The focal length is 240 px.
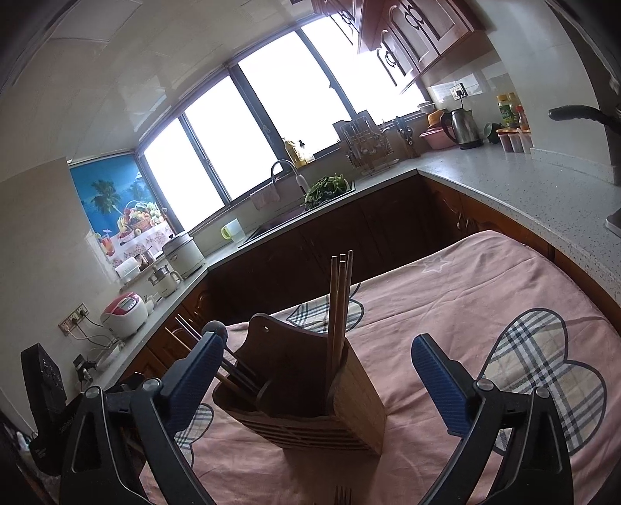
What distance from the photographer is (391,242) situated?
1.262 metres

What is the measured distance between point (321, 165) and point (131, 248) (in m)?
1.716

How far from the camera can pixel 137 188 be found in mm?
1797

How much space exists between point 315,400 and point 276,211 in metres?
1.726

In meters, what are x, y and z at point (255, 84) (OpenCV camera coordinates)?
(-0.513, -1.537, 1.549)

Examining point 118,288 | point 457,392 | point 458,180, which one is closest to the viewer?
point 457,392

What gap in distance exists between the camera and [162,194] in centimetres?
205.5

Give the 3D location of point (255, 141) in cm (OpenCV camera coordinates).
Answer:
(-51.5, -106.3, 179.0)

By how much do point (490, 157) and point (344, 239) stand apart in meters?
0.858

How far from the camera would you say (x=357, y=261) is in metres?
1.345

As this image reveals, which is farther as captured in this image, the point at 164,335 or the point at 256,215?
the point at 256,215

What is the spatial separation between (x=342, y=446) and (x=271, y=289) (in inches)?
52.76

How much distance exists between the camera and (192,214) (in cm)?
215.7

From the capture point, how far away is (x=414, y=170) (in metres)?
1.056

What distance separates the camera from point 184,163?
191.8cm

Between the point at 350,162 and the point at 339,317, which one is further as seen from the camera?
the point at 350,162

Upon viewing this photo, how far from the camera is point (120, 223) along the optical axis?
1526mm
